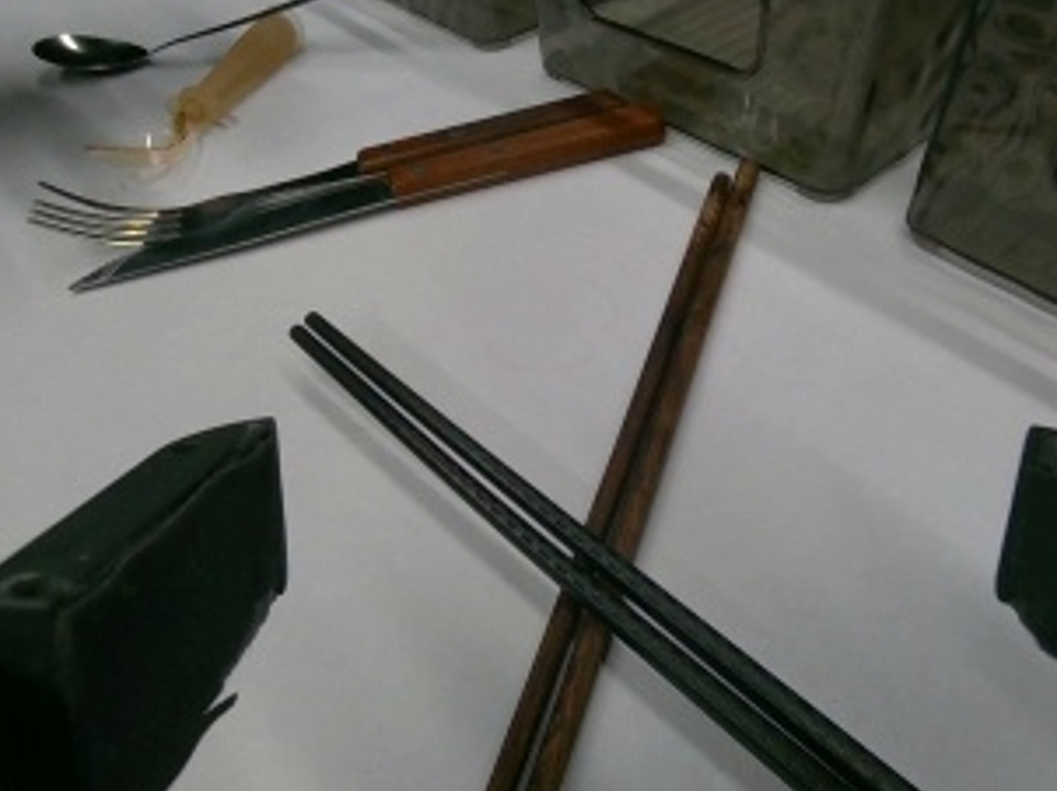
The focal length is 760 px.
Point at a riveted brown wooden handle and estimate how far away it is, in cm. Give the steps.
Location: (617, 131)
Edge pixels: (390, 187), (658, 120)
Size in the image = √((658 - 390)² + (187 - 120)²) = 276 px
Actual size ≈ 9.5 cm
Depth = focal length · actual size / size in the image = 760 · 9.5 / 276 = 26.2 cm
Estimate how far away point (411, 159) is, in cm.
26.3
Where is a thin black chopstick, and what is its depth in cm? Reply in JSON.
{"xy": [778, 726], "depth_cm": 13.2}
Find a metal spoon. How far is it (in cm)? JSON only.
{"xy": [85, 54], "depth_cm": 35.9}
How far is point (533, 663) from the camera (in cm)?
14.4
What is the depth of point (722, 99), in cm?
24.7
